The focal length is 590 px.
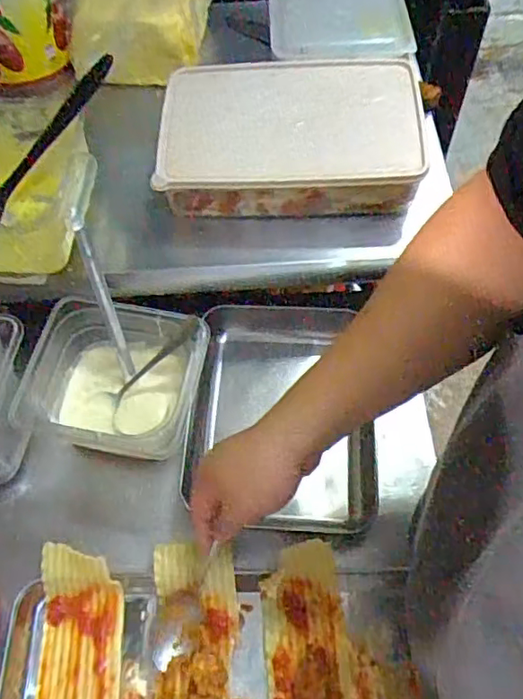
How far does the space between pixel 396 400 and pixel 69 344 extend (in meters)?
0.373

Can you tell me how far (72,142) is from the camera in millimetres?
615

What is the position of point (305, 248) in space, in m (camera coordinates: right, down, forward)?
(0.048, -0.110, 0.646)

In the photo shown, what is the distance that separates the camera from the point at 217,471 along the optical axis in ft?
1.546

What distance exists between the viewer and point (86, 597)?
56.7cm

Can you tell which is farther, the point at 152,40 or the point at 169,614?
the point at 152,40

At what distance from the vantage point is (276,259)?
63.8 cm

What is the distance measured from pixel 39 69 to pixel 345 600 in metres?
0.712

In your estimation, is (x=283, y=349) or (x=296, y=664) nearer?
(x=296, y=664)

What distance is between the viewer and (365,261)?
25.32 inches

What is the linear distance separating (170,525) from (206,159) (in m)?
0.419

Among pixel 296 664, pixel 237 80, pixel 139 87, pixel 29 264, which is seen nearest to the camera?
pixel 296 664

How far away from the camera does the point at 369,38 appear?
30.21 inches

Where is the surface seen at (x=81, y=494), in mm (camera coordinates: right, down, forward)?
(-192, 154, 625)

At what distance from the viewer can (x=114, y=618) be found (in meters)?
0.561

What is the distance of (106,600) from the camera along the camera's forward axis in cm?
56.7

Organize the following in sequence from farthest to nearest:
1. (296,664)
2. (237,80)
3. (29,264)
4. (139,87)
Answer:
(139,87)
(237,80)
(29,264)
(296,664)

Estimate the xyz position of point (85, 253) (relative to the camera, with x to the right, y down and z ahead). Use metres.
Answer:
(-0.181, -0.099, 0.601)

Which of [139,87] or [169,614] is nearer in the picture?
[169,614]

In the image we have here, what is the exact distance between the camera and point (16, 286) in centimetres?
61.7

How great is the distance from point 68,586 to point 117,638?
0.219ft

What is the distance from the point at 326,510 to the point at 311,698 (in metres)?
0.169

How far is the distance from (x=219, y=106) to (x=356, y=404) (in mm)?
401
